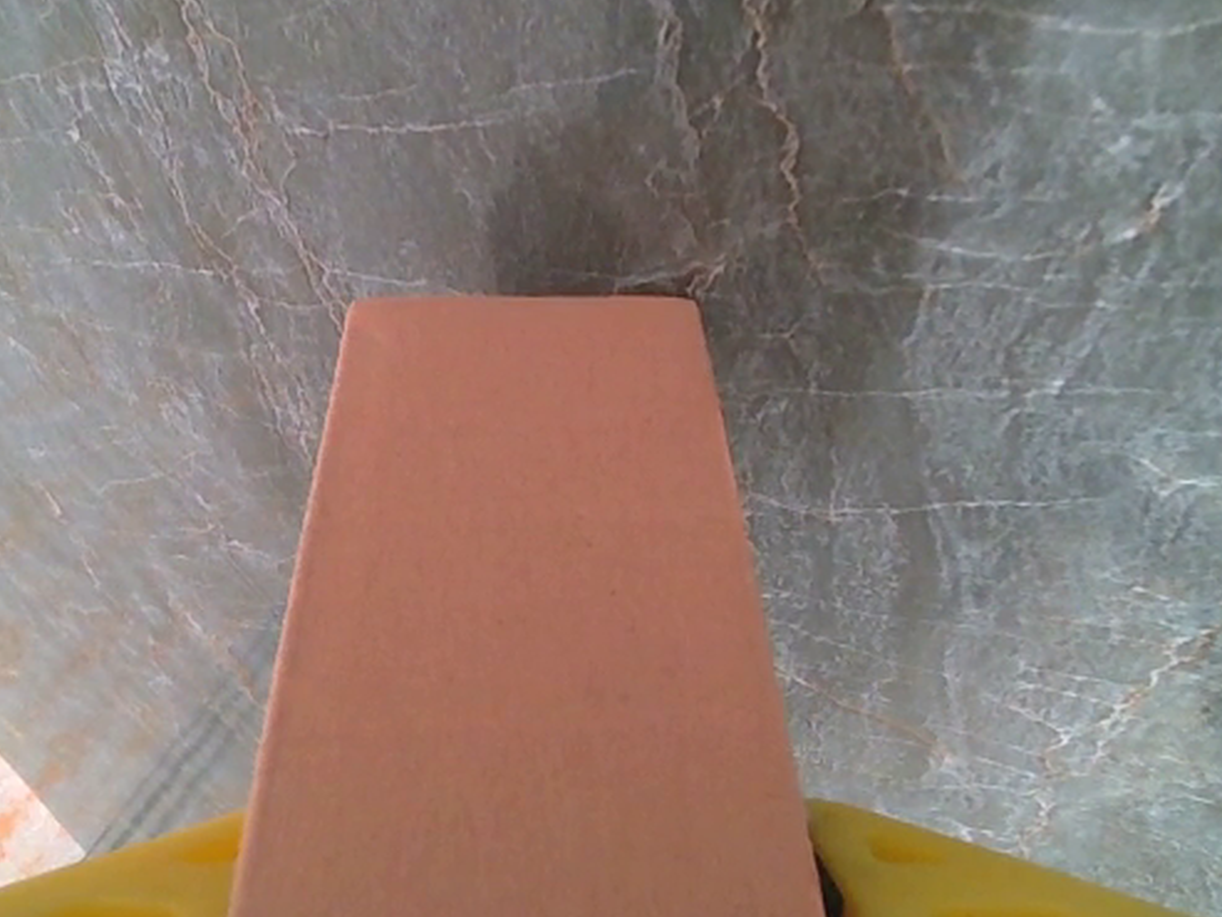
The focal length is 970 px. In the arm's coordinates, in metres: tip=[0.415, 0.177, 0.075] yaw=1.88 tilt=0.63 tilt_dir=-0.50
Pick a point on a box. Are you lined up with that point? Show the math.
Box: pixel (524, 710)
Where the gripper would land if lowered straight down: (764, 454)
Offset right in the image ≈ -0.003 m
Offset up in the image ≈ 0.025 m, after correcting for the viewing angle (in raw pixels, the point is below the landing spot)
Image right, in the arm's axes = (cos(yaw), sin(yaw)) = (cos(1.88), sin(1.88)) = (-0.304, 0.953)
Image up, in the arm's axes = (-sin(yaw), cos(yaw)) = (-0.953, -0.304)
Move = offset right × image right + offset up × image up = -0.003 × (-0.304, 0.953) + 0.025 × (-0.953, -0.304) = (-0.023, -0.010) m
New position = tip + move = (0.415, 0.177) + (-0.023, -0.010) = (0.392, 0.167) m
Distance to move = √((-0.023)² + (-0.010)²) = 0.025 m
Lined up (within 0.02 m)? 0.025 ≥ 0.02, so no
